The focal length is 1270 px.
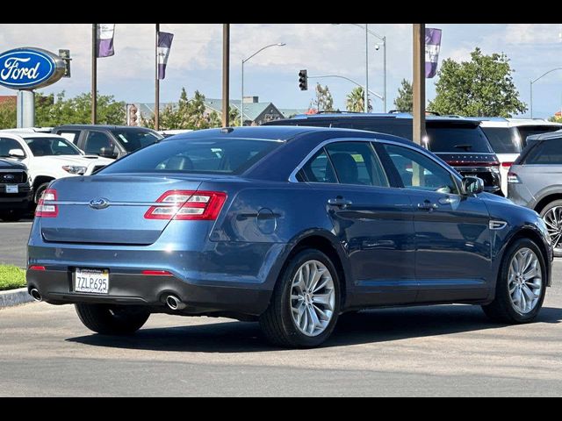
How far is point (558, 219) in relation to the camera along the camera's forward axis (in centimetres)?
1869

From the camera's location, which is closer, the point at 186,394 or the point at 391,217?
the point at 186,394

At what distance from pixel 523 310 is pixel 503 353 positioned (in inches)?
81.1

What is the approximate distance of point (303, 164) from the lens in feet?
31.2

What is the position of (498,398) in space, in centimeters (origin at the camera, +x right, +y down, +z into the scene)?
(123, 106, 714)

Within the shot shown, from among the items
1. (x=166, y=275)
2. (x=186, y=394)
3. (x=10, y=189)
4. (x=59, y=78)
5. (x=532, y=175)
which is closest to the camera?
(x=186, y=394)

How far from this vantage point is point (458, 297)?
10.5 meters

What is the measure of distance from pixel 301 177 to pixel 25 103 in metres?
32.8

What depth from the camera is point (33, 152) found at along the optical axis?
2792 cm

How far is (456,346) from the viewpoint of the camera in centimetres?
952

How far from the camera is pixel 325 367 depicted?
832 cm

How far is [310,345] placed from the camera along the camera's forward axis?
9.21 meters

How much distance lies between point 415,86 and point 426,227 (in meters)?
13.2

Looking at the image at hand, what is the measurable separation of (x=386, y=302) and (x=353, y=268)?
1.75ft

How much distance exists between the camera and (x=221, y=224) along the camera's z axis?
342 inches

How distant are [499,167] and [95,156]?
32.0ft

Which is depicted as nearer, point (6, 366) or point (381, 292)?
point (6, 366)

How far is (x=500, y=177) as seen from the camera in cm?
2269

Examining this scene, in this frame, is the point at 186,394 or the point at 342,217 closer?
the point at 186,394

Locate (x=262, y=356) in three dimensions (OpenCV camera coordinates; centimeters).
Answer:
(-13, 102, 883)

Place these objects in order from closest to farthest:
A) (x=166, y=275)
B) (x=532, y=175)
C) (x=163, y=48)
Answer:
(x=166, y=275) → (x=532, y=175) → (x=163, y=48)

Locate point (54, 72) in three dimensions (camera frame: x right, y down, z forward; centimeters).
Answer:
(-739, -452, 4138)

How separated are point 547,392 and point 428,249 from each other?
298 cm
